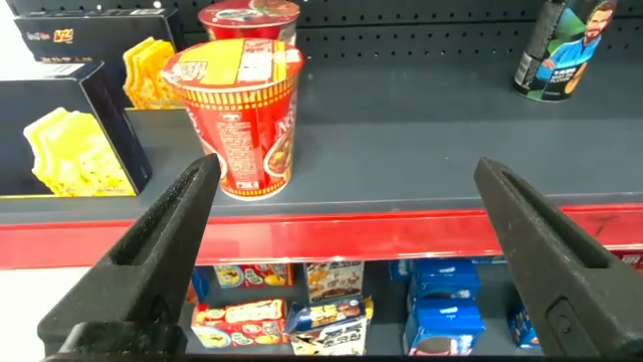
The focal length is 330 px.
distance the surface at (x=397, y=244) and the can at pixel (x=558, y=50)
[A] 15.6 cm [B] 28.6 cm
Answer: [B]
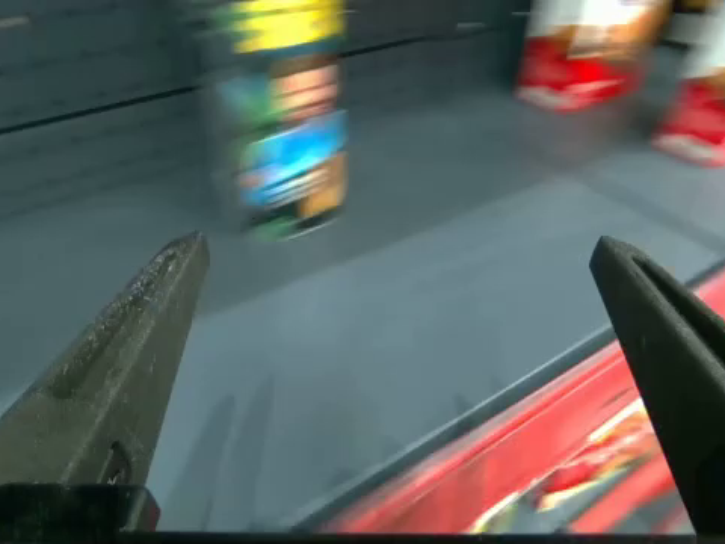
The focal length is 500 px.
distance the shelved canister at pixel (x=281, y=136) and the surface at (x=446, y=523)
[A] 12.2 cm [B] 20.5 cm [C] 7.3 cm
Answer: [B]
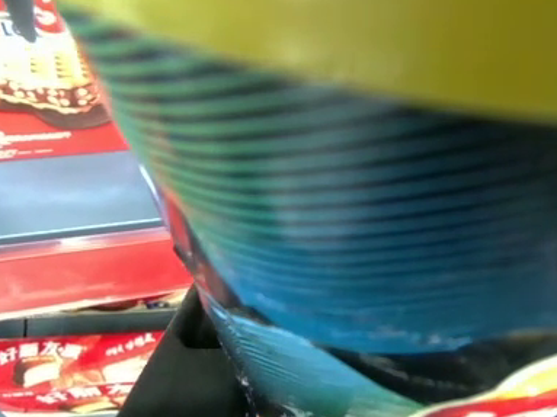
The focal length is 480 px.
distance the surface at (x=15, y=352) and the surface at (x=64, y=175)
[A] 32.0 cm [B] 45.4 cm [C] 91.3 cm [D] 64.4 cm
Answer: [A]
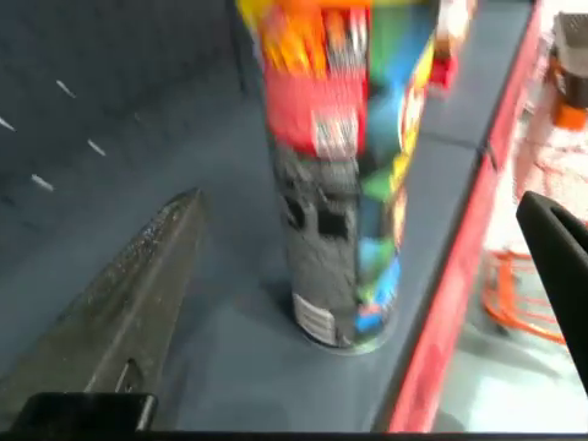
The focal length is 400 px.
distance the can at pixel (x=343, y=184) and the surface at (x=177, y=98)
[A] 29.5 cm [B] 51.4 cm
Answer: [A]
